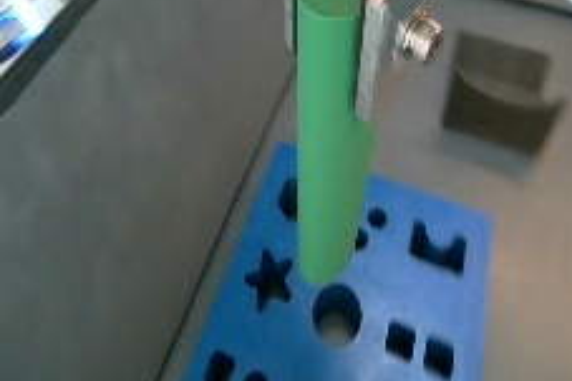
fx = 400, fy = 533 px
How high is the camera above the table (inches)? About 15.4 in.
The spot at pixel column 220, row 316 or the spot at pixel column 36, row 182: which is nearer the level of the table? The spot at pixel column 220, row 316.
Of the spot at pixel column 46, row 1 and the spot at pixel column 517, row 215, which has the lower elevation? The spot at pixel column 517, row 215.
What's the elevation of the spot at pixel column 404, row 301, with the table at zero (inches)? About 2.0 in.
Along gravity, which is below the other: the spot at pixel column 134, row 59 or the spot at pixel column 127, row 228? The spot at pixel column 127, row 228.
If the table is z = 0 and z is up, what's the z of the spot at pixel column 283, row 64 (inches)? About 0.7 in.
